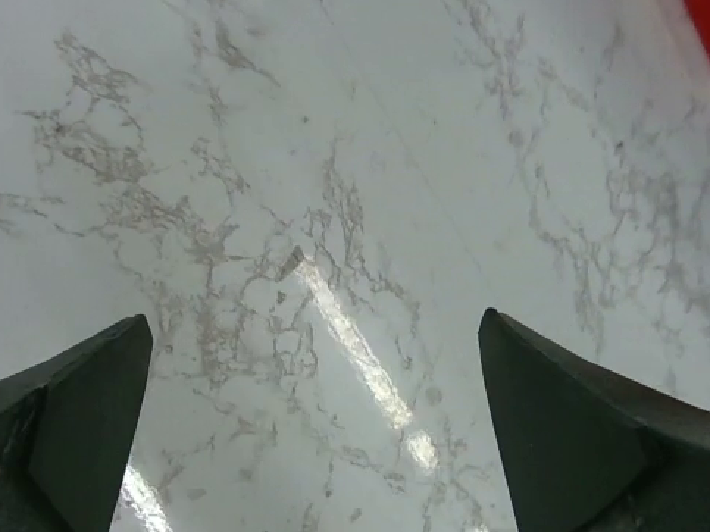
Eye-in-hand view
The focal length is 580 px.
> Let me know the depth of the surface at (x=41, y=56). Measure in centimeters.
30.9 centimeters.
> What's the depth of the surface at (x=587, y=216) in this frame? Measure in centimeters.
44.9 centimeters.
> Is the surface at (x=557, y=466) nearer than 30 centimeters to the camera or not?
Yes.
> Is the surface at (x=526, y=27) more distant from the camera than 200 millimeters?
Yes.
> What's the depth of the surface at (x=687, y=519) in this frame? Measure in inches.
2.7 inches.
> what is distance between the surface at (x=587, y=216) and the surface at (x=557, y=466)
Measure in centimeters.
38.0 centimeters.
